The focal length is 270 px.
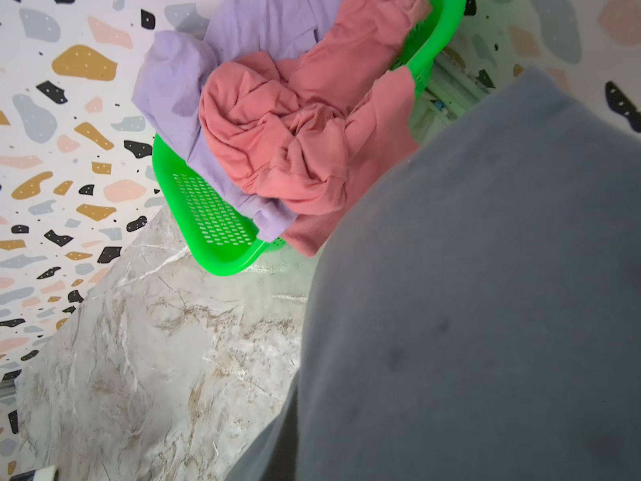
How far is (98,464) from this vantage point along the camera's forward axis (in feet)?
1.65

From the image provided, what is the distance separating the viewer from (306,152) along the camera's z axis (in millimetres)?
233

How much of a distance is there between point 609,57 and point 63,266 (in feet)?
2.68

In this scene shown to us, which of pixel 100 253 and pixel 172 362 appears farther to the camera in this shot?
pixel 100 253

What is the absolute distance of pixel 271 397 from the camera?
0.36 metres

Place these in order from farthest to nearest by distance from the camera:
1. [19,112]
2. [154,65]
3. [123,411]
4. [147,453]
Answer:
[123,411], [147,453], [19,112], [154,65]

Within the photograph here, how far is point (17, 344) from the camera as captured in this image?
64.1 centimetres

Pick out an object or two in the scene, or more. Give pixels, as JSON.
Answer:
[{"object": "grey t-shirt", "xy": [505, 312]}]

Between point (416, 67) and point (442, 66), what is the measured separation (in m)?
0.17

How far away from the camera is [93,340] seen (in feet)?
1.86

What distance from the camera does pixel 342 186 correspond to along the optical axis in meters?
0.23

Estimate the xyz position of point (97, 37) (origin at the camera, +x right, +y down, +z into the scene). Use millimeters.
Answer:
(-262, -223, 316)

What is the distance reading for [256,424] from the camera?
36.1 centimetres

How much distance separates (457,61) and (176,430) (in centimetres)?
63.9

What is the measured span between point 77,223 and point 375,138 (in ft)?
1.80

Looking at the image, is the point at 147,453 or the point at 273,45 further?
the point at 147,453

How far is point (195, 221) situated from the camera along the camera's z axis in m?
0.34

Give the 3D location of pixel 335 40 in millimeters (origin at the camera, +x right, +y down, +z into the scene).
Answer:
(19, -233, 333)
